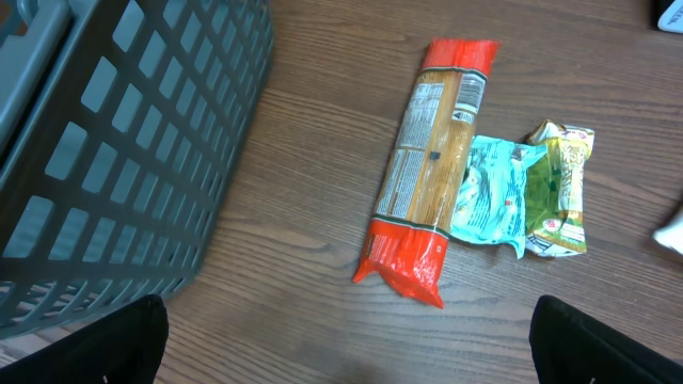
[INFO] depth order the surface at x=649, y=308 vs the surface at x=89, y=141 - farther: the surface at x=649, y=308
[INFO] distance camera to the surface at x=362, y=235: 37.2 cm
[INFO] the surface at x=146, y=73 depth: 19.5 cm
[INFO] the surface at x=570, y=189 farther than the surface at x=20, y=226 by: 17.5 cm
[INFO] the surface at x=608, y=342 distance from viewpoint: 6.6 cm
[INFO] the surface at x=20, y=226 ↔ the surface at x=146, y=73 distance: 10.0 cm
